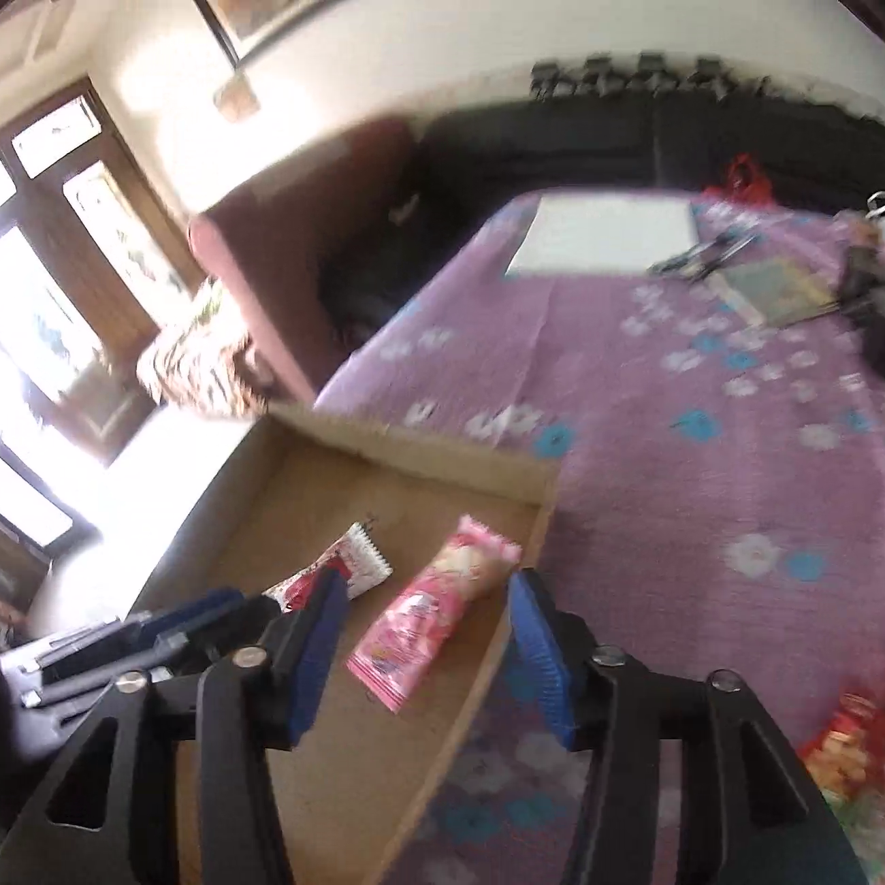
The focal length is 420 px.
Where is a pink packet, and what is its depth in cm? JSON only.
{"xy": [472, 564], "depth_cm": 18.7}
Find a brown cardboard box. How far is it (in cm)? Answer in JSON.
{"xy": [363, 775], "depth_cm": 15.3}
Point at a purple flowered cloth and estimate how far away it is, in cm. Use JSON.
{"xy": [755, 502], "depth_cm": 16.6}
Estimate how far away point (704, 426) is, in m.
0.20
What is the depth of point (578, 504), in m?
0.21
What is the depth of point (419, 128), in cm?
130.3
